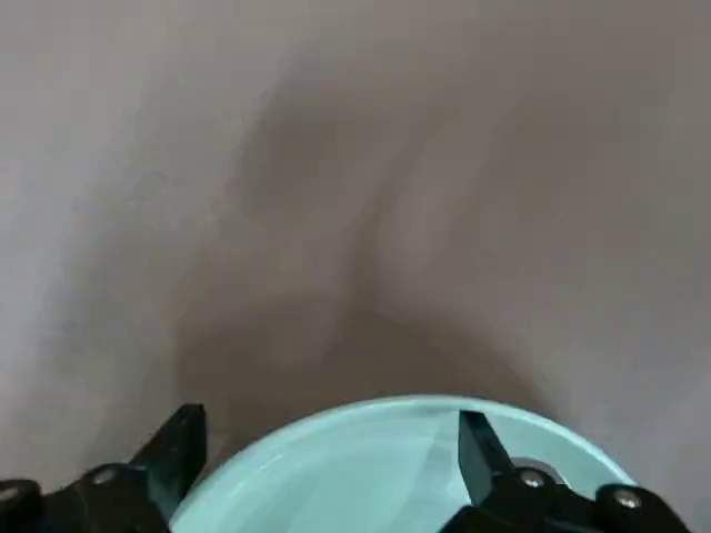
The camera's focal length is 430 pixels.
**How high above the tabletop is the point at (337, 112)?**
Approx. 0.0 cm.

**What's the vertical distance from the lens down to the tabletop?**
Approx. 14.8 cm.

